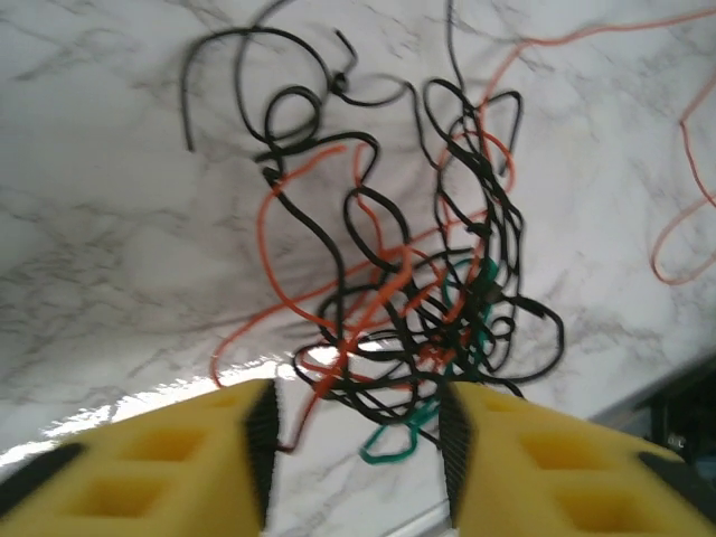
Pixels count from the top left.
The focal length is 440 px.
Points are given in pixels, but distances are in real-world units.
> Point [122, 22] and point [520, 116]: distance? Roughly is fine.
Around 0.18 m
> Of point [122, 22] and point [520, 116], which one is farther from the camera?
Point [520, 116]
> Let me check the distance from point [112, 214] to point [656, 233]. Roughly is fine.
Around 0.32 m
